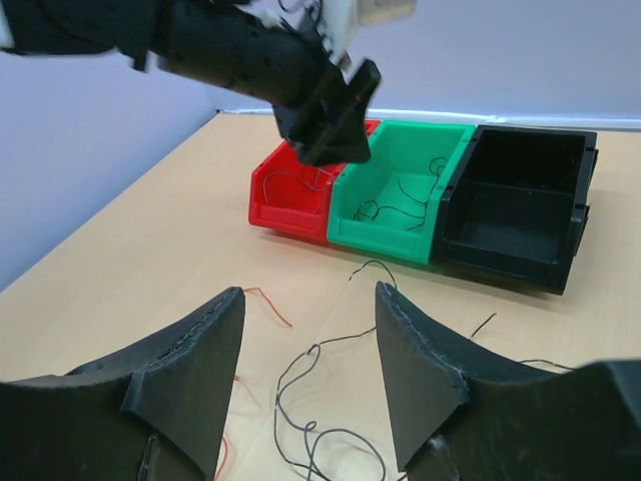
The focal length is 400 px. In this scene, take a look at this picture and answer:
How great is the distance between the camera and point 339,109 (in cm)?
31.7

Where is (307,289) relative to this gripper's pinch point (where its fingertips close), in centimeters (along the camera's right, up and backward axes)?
(-1.1, -3.2, -29.9)

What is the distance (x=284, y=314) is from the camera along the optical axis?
0.431 meters

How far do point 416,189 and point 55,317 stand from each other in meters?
0.504

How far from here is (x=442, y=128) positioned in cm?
47.7

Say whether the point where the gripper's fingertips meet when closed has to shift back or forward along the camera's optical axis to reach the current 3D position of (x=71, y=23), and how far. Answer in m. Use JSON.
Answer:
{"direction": "forward", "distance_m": 0.063}

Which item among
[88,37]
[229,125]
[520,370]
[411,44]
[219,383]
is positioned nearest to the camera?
[520,370]

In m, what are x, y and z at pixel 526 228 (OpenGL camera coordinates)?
(0.223, 0.016, -0.431)

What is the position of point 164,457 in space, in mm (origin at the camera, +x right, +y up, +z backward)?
(-30, -41, -76)

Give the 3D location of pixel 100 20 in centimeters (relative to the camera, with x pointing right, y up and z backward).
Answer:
(-12.3, 12.4, -21.8)

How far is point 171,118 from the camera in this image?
2.749 feet

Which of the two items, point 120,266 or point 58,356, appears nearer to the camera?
point 58,356

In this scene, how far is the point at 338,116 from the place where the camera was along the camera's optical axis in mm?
318

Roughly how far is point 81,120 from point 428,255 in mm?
645

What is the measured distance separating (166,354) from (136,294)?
0.478 m

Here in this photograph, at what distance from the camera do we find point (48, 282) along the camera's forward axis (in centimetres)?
57.9

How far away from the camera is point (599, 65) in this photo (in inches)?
20.11

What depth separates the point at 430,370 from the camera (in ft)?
0.246

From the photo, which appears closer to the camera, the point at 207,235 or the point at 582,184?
the point at 582,184

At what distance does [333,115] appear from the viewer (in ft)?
1.047

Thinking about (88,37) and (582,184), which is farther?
(582,184)

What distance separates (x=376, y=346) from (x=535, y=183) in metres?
0.277

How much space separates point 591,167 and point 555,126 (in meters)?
0.250

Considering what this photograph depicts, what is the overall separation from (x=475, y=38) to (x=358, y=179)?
29.5 cm

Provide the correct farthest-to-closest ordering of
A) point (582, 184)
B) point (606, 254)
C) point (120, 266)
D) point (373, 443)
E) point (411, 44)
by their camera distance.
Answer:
point (411, 44), point (120, 266), point (606, 254), point (582, 184), point (373, 443)

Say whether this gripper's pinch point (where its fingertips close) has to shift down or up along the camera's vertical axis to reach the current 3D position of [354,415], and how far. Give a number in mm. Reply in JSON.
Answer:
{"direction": "down", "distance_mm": 127}

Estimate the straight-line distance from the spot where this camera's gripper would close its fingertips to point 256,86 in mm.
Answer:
197
